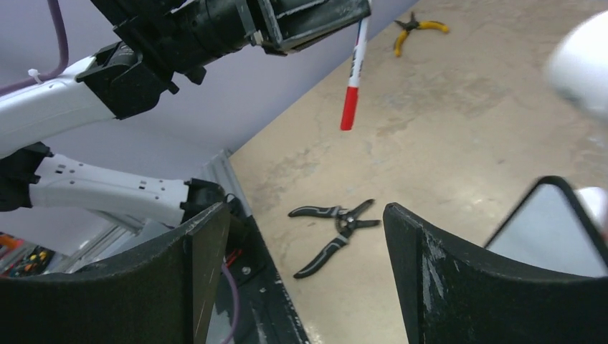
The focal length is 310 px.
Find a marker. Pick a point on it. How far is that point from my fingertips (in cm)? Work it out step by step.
Where the fingertips would meet: pixel (305, 231), depth ≈ 14.8 cm
Marker: pixel (351, 99), depth ≈ 28.8 cm
Ahead = object depth − fingertip depth = 28.8 − 14.8 = 14.0 cm
Right of the fingertips ≈ 4.1 cm
Down from the fingertips ≈ -9.7 cm
Straight-line distance = √(ahead² + right² + down²) = √(14.0² + 4.1² + (-9.7)²) = 17.5 cm
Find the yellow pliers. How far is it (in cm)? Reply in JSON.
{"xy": [412, 25], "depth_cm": 71.1}
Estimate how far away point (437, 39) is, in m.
0.654
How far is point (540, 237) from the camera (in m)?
0.215
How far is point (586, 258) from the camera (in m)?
0.177
